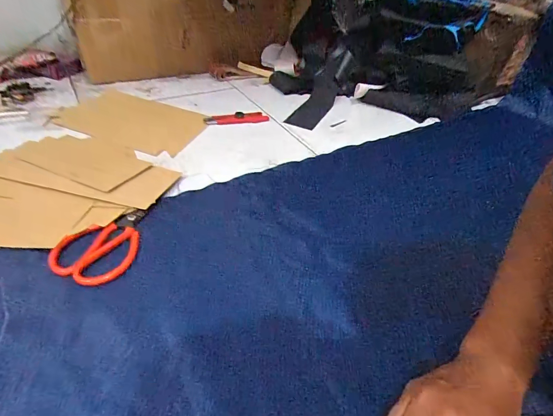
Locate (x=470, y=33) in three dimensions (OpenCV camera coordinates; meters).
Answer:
(0.513, -0.460, 0.871)

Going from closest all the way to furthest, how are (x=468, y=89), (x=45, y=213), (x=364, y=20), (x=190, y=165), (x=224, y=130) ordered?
(x=45, y=213)
(x=190, y=165)
(x=224, y=130)
(x=468, y=89)
(x=364, y=20)

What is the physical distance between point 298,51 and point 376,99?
345mm

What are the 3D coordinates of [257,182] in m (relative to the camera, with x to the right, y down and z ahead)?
(-0.036, -0.049, 0.630)

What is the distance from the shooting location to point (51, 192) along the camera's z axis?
546mm

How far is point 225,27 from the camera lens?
0.99m

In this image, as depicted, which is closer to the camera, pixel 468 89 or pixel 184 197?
pixel 184 197

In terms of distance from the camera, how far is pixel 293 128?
2.556ft

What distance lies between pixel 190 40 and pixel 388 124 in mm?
648

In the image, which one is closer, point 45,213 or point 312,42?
point 45,213

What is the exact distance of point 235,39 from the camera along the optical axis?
106.7cm

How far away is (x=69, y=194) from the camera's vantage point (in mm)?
542

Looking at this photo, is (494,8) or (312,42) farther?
(312,42)

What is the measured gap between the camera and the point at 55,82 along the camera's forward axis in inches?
35.75

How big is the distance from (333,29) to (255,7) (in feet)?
0.93

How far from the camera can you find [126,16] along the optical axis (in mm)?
905

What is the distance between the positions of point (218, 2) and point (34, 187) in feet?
2.03

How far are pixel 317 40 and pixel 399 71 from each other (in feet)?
1.12

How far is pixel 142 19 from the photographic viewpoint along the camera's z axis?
2.996ft

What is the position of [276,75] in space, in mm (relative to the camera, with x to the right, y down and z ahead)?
(1, -394, 988)

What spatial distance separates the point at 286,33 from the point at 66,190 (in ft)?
2.77

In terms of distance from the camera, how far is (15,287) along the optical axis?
15.82 inches

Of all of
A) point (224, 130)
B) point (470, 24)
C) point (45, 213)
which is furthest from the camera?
point (470, 24)
